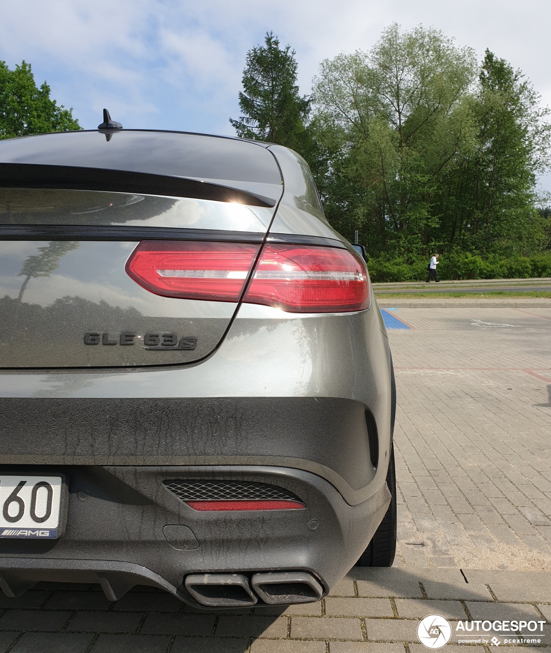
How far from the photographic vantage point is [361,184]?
4047cm

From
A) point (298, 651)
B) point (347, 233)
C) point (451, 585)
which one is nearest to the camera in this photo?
point (298, 651)

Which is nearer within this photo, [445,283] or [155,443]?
[155,443]

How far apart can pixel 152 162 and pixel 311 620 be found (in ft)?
5.72

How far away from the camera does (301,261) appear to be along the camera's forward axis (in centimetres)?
162

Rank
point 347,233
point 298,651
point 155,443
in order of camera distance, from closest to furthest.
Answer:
point 155,443 → point 298,651 → point 347,233

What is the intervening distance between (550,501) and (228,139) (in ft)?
8.86

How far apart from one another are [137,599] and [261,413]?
1.36 m

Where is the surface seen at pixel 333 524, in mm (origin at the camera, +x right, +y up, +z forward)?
(156, -532, 1552)

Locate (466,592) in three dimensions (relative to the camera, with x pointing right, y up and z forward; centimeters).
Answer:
(79, -109, 236)

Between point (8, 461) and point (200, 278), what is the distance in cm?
68

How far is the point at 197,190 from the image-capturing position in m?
1.59

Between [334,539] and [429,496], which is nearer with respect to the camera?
[334,539]

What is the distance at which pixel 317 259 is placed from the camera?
1646mm

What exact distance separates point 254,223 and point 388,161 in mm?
39145

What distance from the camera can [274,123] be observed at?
4697 centimetres

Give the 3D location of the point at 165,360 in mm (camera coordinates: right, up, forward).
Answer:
(-281, -87, 1475)

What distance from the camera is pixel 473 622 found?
2.15 m

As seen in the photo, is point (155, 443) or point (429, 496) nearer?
point (155, 443)

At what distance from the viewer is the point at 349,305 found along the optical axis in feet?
5.45

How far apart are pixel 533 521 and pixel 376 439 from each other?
6.17ft

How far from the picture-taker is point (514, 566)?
2.60 metres

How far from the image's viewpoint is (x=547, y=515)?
3146 mm
